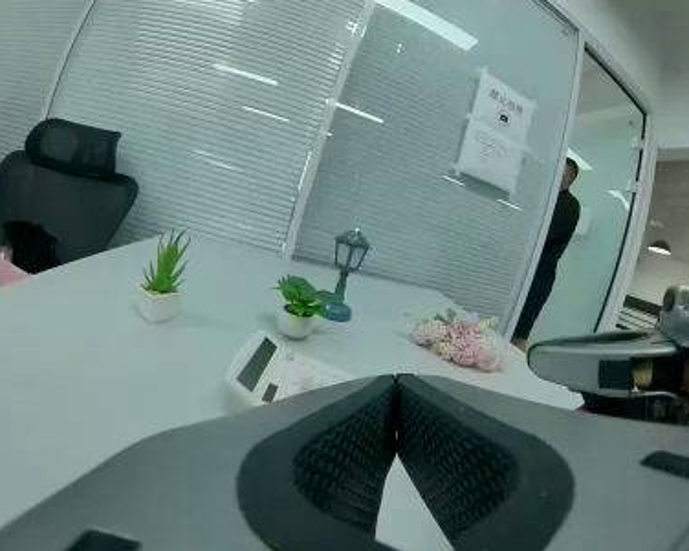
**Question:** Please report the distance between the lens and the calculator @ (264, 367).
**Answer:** 31.6cm.

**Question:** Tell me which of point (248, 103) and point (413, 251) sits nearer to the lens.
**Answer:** Point (248, 103).

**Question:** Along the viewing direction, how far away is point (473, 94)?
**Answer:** 95.6cm.

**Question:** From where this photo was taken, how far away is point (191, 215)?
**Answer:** 93.2cm.

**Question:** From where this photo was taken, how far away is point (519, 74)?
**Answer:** 94.9cm.

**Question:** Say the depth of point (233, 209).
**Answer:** 95.0cm.

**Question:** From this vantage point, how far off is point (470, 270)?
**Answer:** 117.2cm.

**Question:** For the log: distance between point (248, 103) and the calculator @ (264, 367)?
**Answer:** 92.2cm.

